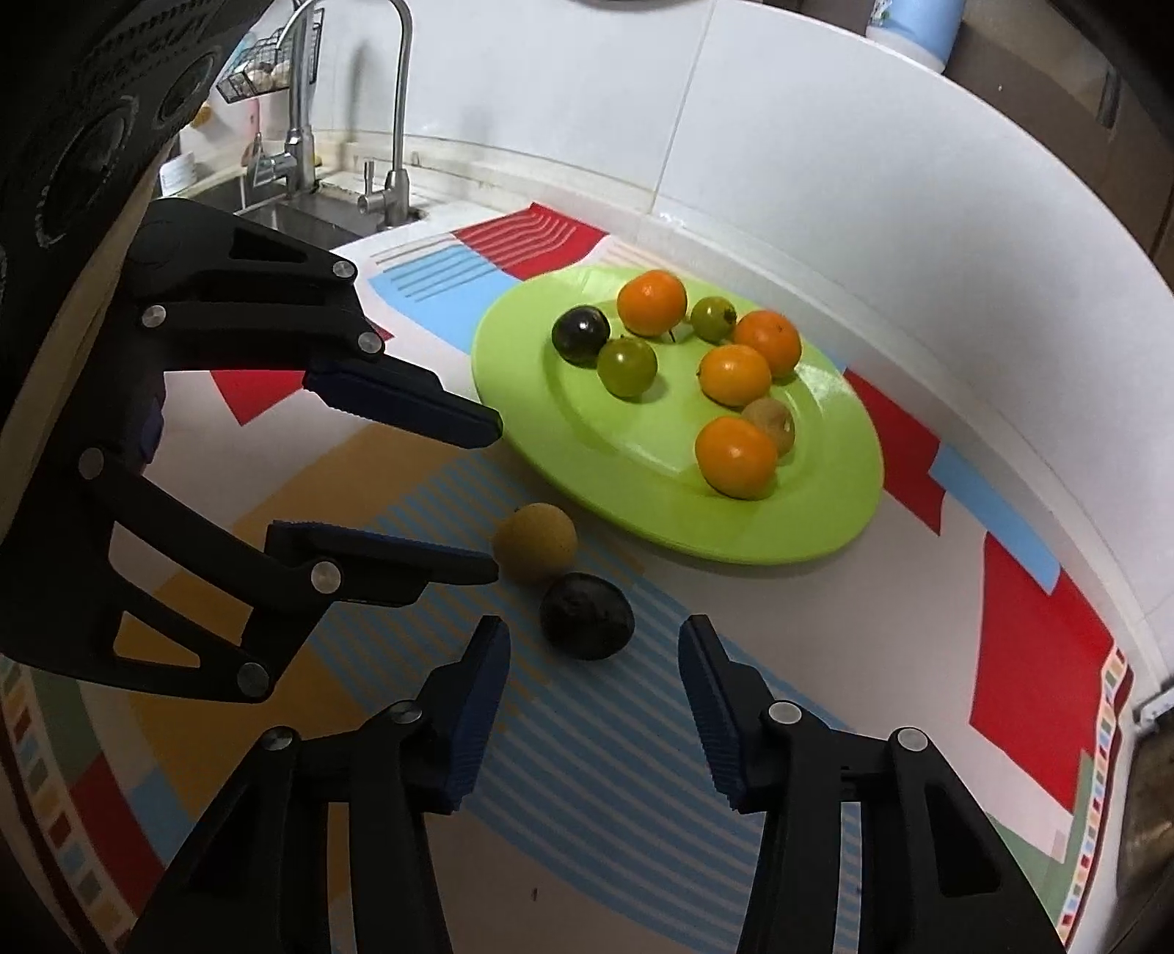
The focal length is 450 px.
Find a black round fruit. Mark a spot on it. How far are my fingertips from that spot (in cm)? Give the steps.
Where the fingertips would meet: at (597, 629), depth ≈ 12.9 cm
Black round fruit: at (585, 614), depth ≈ 12.4 cm
Ahead = object depth - fingertip depth = 12.4 - 12.9 = -0.5 cm
Right of the fingertips ≈ -0.4 cm
Down from the fingertips ≈ -0.6 cm
Straight-line distance = sqrt(ahead^2 + right^2 + down^2) = sqrt((-0.5)^2 + (-0.4)^2 + (-0.6)^2) = 0.9 cm
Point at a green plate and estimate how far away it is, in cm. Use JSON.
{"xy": [617, 455], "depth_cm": 18.2}
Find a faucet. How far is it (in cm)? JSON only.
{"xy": [389, 200], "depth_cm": 31.1}
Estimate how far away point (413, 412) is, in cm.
11.3
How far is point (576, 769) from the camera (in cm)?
11.6
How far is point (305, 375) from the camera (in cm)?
9.6
